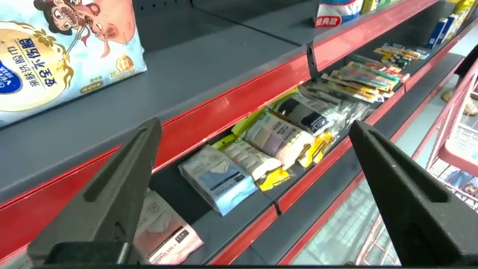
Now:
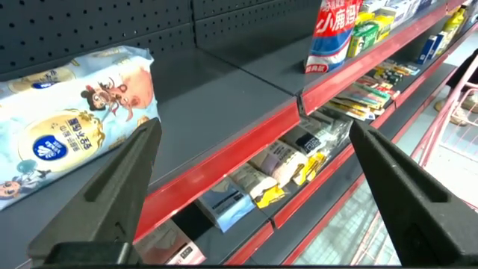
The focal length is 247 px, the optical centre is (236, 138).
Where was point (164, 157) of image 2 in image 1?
[148, 101]
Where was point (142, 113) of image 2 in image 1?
[122, 51]
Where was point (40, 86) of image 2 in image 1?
out of view
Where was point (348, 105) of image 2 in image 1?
[355, 87]
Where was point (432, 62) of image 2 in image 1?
[440, 47]
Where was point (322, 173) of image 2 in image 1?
[328, 157]
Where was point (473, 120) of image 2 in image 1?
out of view
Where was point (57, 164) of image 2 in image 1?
[8, 101]
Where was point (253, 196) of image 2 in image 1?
[255, 178]
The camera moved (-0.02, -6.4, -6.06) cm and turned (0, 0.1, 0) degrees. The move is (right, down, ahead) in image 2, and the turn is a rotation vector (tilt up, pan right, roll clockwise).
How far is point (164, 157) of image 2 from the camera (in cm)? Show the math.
In image 1: (148, 101)
Lens distortion: small
With the camera's turn undone = (148, 101) rotated by (0, -0.1, 0) degrees = (148, 101)
Disparity in y = 101 - 157 = -56 px
Pixels from centre = 101 - 138 = -37 px
Depth = (focal length * move down - pixels from centre * move ahead) / disparity = (247 * (-6.4) - (-37) * (-6.06)) / (-56) = (-1580.8 - 224.22) / (-56) = -1805.02 / (-56) = 32.2 cm
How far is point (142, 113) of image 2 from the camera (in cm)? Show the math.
In image 1: (122, 51)
Lens distortion: small
With the camera's turn undone = (122, 51) rotated by (0, -0.1, 0) degrees = (121, 51)
Disparity in y = 51 - 113 = -62 px
Pixels from centre = 51 - 138 = -87 px
Depth = (focal length * move down - pixels from centre * move ahead) / disparity = (247 * (-6.4) - (-87) * (-6.06)) / (-62) = (-1580.8 - 527.22) / (-62) = -2108.02 / (-62) = 34.0 cm
